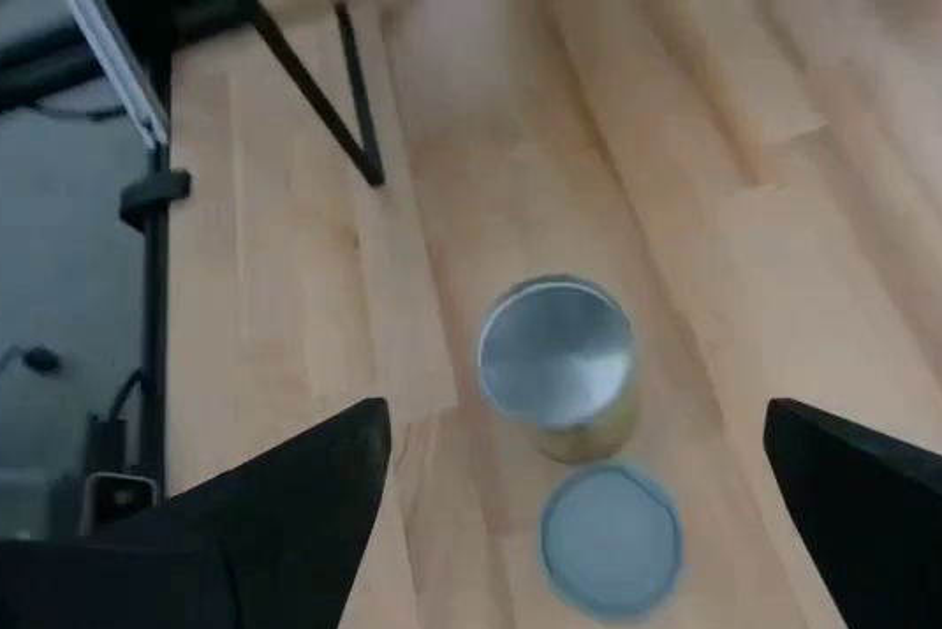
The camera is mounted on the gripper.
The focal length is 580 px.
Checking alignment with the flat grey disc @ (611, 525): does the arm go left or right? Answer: Right, no doubt.
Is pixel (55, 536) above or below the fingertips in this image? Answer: In the image, pixel (55, 536) is below the fingertips.
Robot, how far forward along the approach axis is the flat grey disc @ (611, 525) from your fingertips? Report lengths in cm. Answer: About 10.5 cm, forward only.
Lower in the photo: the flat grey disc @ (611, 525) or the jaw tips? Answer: The flat grey disc @ (611, 525) is lower in the photo.
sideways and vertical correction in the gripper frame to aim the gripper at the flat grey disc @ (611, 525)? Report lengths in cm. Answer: Move 2.4 cm right and 11.4 cm down.
